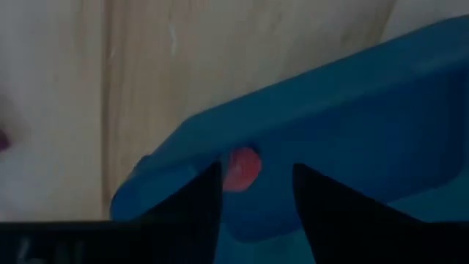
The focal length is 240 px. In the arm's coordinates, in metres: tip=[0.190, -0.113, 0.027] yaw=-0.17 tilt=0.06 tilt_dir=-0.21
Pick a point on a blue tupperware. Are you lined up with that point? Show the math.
Blue tupperware: pixel (344, 116)
Where the gripper would land: (250, 147)
Gap right in the picture ≈ 0.057 m
Gap up in the picture ≈ 0.016 m
Picture right, in the arm's axes = (cos(yaw), sin(yaw)) = (cos(-0.17), sin(-0.17)) = (0.986, -0.169)
Picture up, in the arm's axes = (-sin(yaw), cos(yaw)) = (0.169, 0.986)
Move = gap right × picture right + gap up × picture up = 0.057 × (0.986, -0.169) + 0.016 × (0.169, 0.986) = (0.059, 0.006) m
Goal = tip + move = (0.190, -0.113) + (0.059, 0.006) = (0.249, -0.107) m
Distance to move = √(0.059² + 0.006²) = 0.059 m
Lined up (within 0.02 m)? 0.059 ≥ 0.02, so no
